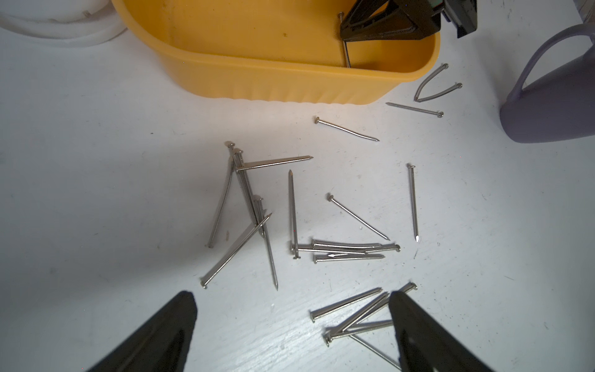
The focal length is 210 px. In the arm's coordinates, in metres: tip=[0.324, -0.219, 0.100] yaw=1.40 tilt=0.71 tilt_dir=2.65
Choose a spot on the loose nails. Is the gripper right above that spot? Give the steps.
Loose nails: pixel (348, 249)
Where the gripper would land: (268, 266)
Offset right in the image ≈ 0.074 m
Offset up in the image ≈ 0.011 m
Image right, in the arm's axes = (cos(yaw), sin(yaw)) = (cos(1.40), sin(1.40)) = (0.170, 0.985)
Image up, in the arm's axes = (-sin(yaw), cos(yaw)) = (-0.985, 0.170)
Move = offset right · image right + offset up · image up = 0.074 · (0.170, 0.985) + 0.011 · (-0.985, 0.170) = (0.002, 0.075) m
New position = tip + move = (0.324, -0.219) + (0.002, 0.075) = (0.326, -0.144) m
Length of the move = √(0.002² + 0.075²) = 0.075 m
Lined up (within 0.02 m)? 0.075 ≥ 0.02, so no
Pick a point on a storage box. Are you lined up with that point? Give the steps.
Storage box: pixel (290, 84)
Where the gripper would land: (268, 266)
Offset right in the image ≈ 0.009 m
Offset up in the image ≈ 0.135 m
Image right, in the arm's axes = (cos(yaw), sin(yaw)) = (cos(1.40), sin(1.40)) = (0.170, 0.985)
Image up, in the arm's axes = (-sin(yaw), cos(yaw)) = (-0.985, 0.170)
Move = offset right · image right + offset up · image up = 0.009 · (0.170, 0.985) + 0.135 · (-0.985, 0.170) = (-0.131, 0.032) m
New position = tip + move = (0.324, -0.219) + (-0.131, 0.032) = (0.193, -0.187) m
Length of the move = √((-0.131)² + 0.032²) = 0.135 m
Lined up (within 0.02 m)? 0.135 ≥ 0.02, so no
